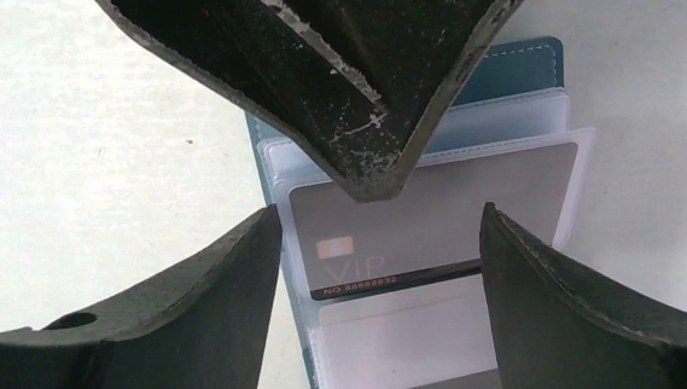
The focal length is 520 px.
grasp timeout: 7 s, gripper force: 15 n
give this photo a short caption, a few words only gripper over an open card holder
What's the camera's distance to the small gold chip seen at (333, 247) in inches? approx. 6.8 in
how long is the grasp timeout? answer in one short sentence the grasp timeout is 7 s.
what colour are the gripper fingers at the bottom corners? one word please black
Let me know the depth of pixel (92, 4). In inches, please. approx. 6.1 in
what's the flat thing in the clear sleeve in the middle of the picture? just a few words a grey vip card
